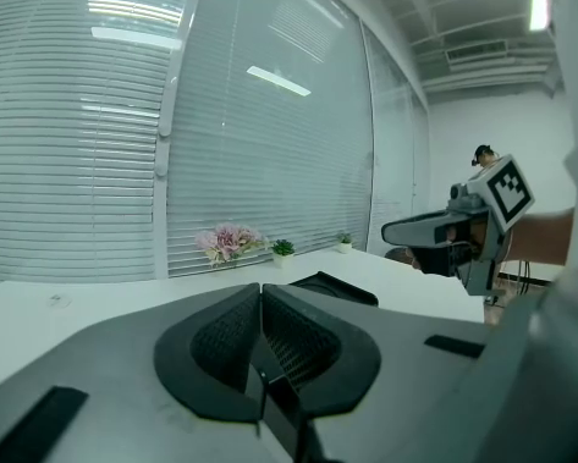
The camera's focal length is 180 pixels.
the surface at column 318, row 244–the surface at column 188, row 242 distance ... 0.539 metres
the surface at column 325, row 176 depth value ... 0.769 metres
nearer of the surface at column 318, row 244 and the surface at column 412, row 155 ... the surface at column 318, row 244
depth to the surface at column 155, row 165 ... 0.339 metres
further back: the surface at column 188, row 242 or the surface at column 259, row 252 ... the surface at column 259, row 252
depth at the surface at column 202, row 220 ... 0.465 metres
